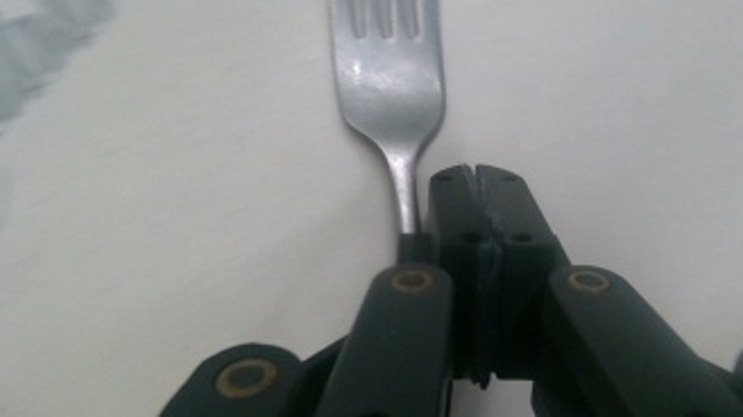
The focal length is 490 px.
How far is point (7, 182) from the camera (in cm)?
9.4
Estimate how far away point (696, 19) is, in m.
0.12
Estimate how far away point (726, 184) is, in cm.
12.4
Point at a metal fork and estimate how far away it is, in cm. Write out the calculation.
Pixel: (383, 16)
Endpoints: (342, 112), (441, 104)
Span in pixels = √((441 − 342)² + (112 − 104)²) = 99 px
Actual span ≈ 2.2 cm
Depth = focal length × actual span / span in pixels = 490 × 2.2 / 99 = 10.9 cm
